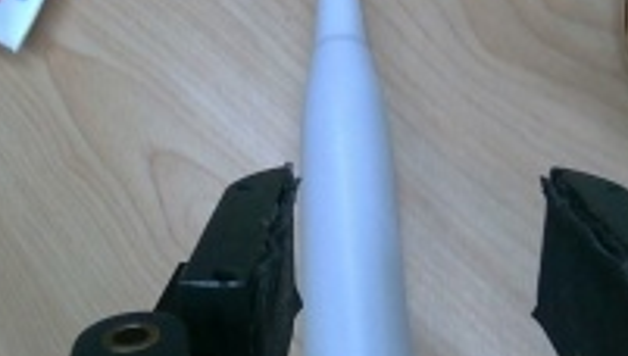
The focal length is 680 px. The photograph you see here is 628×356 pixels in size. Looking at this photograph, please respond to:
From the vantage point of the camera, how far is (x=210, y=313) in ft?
0.239

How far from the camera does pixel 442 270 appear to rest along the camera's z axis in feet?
0.574

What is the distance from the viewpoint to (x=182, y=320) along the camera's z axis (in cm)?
7.3

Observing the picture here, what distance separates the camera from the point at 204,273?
0.074 m

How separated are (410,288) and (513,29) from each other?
0.087 meters

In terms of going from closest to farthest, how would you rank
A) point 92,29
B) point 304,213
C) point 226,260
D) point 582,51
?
1. point 226,260
2. point 304,213
3. point 582,51
4. point 92,29

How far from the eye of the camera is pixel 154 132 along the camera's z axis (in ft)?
0.665

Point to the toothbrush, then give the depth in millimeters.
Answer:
[348, 257], 162 millimeters

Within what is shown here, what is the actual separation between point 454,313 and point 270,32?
10.3 centimetres

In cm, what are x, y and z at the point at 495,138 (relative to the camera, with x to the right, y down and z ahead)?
(5.1, -1.1, 18.9)

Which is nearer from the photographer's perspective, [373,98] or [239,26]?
[373,98]

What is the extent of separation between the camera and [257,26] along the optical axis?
215 millimetres

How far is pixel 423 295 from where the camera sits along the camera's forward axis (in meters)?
0.173

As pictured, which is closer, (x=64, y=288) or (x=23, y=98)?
(x=64, y=288)

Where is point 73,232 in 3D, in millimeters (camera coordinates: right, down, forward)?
(-66, 15, 192)

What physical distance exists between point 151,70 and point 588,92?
0.131 m

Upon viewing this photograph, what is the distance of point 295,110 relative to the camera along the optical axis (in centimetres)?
20.0
